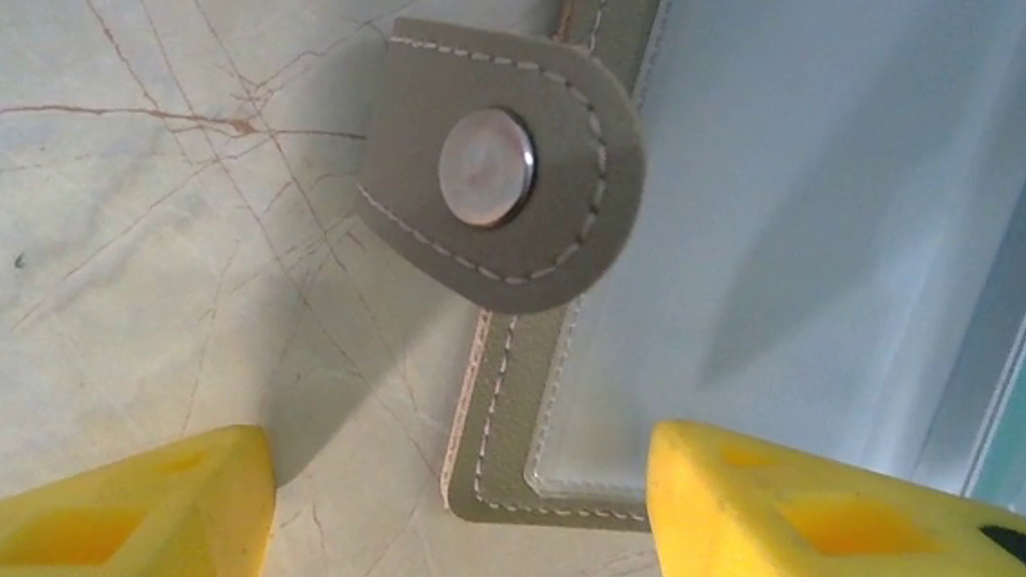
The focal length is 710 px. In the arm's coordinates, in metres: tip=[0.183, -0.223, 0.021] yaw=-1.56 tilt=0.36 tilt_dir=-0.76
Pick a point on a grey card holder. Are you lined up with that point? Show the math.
Grey card holder: at (568, 378)
Going straight down, the gripper lands at: (454, 453)
Error right in the picture ≈ 0.015 m
Error up in the picture ≈ 0.010 m
Picture right, in the arm's axes = (cos(yaw), sin(yaw)) = (cos(-1.56), sin(-1.56)) = (0.011, -1.000)
Picture up, in the arm's axes = (-sin(yaw), cos(yaw)) = (1.000, 0.011)
Move = error right · picture right + error up · picture up = 0.015 · (0.011, -1.000) + 0.010 · (1.000, 0.011) = (0.010, -0.015) m
Goal = tip + move = (0.183, -0.223) + (0.010, -0.015) = (0.193, -0.238) m
Distance to move = √(0.010² + (-0.015)²) = 0.018 m
Lined up (within 0.02 m)? 0.018 < 0.02, so yes
